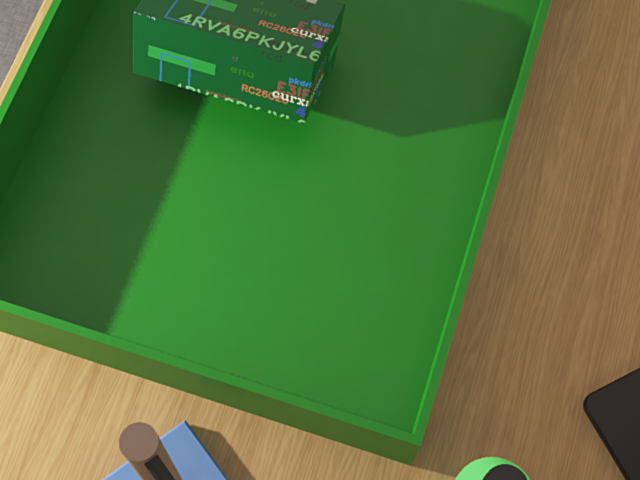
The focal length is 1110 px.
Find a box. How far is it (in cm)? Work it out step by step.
Position in the image: (241, 49)
Edge pixels: (133, 61), (334, 61)
Size in pixels = 334 - 133 = 201 px
Actual size ≈ 17.3 cm
Distance from the camera = focal length * actual size / size in pixels = 1110 * 17.3 / 201 = 95.5 cm
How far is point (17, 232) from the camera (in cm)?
93.2
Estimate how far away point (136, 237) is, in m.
0.932
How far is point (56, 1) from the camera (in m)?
0.935
